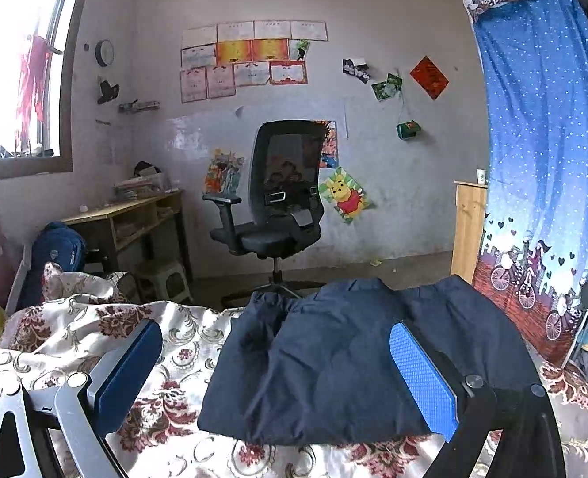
the black office chair depth (from camera): 113 cm.
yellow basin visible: NO.
pixel of the wooden desk: x=131, y=220
